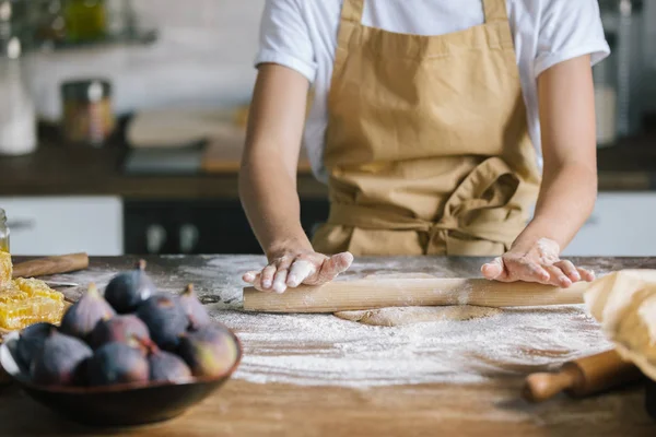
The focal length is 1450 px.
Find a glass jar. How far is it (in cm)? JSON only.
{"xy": [88, 111], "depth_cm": 285.8}
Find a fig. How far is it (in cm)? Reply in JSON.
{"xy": [117, 365], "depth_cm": 125.5}
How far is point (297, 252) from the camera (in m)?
1.69
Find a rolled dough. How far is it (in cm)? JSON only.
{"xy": [416, 314], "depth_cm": 160.2}
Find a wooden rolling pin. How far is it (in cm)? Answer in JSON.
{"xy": [408, 294], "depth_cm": 163.5}
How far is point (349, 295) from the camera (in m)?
1.63
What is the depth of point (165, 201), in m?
2.55
